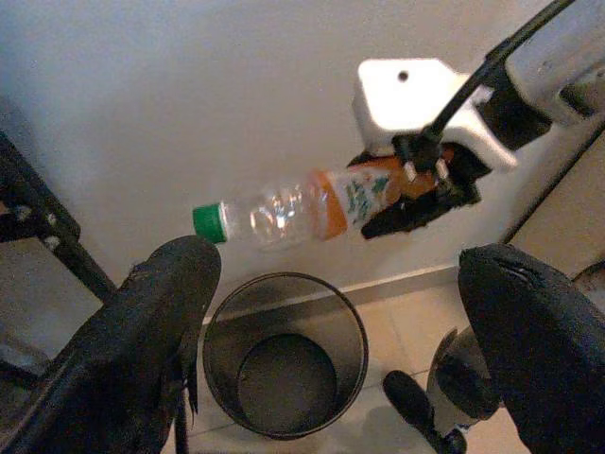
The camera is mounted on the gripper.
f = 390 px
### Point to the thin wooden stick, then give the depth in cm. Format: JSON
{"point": null, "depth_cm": null}

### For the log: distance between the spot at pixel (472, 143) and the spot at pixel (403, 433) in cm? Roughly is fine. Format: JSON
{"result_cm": 79}

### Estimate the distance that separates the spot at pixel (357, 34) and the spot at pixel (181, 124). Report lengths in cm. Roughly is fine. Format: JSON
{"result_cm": 21}

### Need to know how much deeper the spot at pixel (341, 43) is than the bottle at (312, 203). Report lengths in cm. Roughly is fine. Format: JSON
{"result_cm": 14}

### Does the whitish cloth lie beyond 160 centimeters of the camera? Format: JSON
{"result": null}

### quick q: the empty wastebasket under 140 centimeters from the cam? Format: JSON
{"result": true}

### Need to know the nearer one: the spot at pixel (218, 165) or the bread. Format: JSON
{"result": null}

